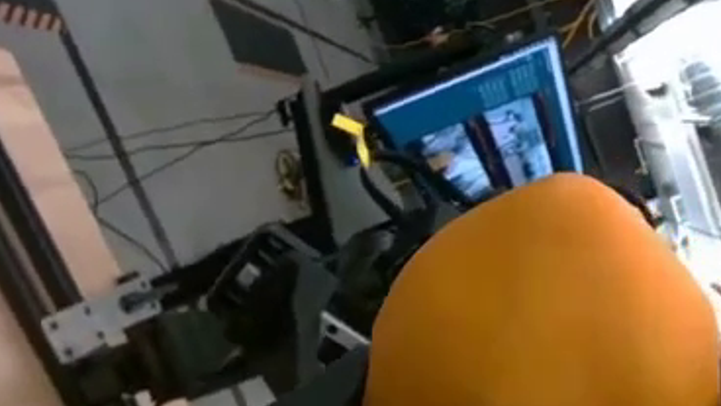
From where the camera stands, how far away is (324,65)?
5.565 meters

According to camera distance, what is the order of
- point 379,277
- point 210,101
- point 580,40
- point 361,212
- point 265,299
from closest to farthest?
1. point 265,299
2. point 379,277
3. point 361,212
4. point 210,101
5. point 580,40

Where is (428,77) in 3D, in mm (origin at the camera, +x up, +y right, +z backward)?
(261, 146, -1359)

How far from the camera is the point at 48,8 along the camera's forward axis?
8.172 feet

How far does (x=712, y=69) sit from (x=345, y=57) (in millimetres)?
3076

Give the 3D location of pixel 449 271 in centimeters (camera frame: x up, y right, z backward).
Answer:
(-0.9, 1.2, -8.5)

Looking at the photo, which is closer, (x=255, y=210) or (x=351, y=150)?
(x=351, y=150)

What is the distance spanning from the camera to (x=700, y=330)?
0.077 metres

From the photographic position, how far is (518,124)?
4.729 feet

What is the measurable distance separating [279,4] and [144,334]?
4733 millimetres

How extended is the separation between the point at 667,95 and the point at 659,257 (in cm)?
485.6

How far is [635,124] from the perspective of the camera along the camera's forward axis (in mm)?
4596

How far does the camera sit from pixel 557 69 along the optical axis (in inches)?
52.39

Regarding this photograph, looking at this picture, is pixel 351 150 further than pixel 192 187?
No

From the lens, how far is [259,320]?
0.332m

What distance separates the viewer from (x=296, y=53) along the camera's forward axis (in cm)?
508.4

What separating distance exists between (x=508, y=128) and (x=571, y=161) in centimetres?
22.1

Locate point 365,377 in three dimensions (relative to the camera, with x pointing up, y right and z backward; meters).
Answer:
(-0.025, 0.001, -0.089)

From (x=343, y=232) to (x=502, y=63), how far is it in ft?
1.560

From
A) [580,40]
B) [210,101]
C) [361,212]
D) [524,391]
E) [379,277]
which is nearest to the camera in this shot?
[524,391]

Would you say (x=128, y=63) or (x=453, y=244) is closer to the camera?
(x=453, y=244)

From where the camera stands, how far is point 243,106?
3743mm

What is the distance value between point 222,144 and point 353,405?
3.342 meters
